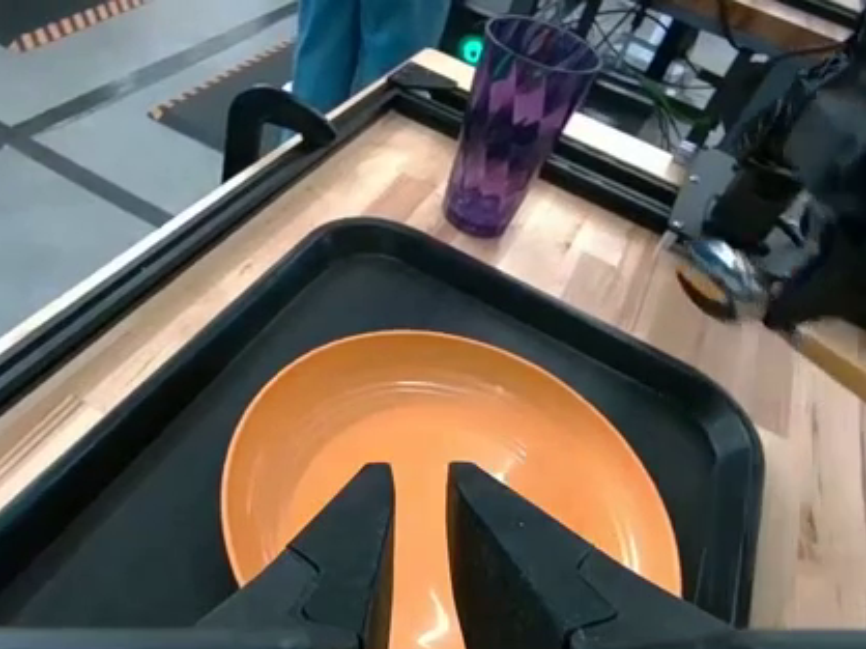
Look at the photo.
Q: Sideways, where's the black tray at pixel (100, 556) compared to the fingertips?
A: 142 millimeters left
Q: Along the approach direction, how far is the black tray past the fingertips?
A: 184 millimeters
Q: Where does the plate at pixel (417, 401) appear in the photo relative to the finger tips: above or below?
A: Above
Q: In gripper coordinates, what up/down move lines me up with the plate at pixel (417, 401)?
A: 104 millimeters down
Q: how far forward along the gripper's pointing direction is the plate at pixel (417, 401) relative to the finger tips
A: 302 millimeters
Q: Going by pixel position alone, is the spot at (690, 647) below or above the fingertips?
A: Below
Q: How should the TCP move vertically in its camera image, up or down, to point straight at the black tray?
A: Down
